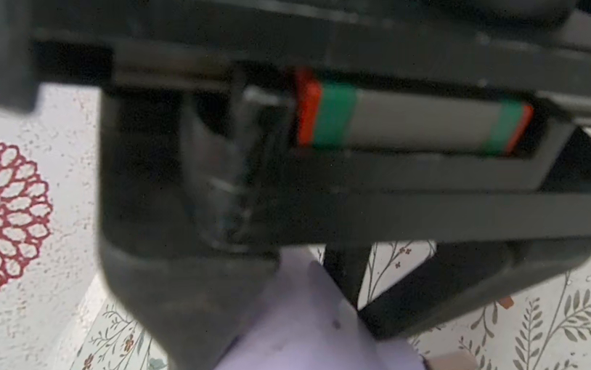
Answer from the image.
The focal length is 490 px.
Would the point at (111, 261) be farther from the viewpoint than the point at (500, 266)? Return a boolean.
False
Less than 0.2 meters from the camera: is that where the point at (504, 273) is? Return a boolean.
True
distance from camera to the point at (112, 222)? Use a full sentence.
The point at (112, 222) appears at a camera distance of 0.061 meters.
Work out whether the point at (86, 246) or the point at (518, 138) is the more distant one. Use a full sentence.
Between the point at (86, 246) and the point at (518, 138), the more distant from the lens is the point at (86, 246).
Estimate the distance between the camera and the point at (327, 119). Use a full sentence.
The depth at the point at (327, 119) is 0.053 meters.
